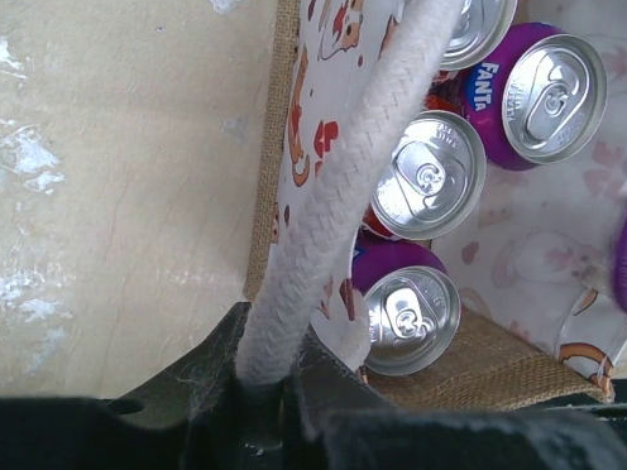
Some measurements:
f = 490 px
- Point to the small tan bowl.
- small tan bowl not visible
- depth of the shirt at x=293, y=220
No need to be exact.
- shirt not visible
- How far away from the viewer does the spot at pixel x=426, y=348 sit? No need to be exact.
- 228 mm
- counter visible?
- yep
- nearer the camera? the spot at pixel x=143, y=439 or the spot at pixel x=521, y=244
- the spot at pixel x=143, y=439
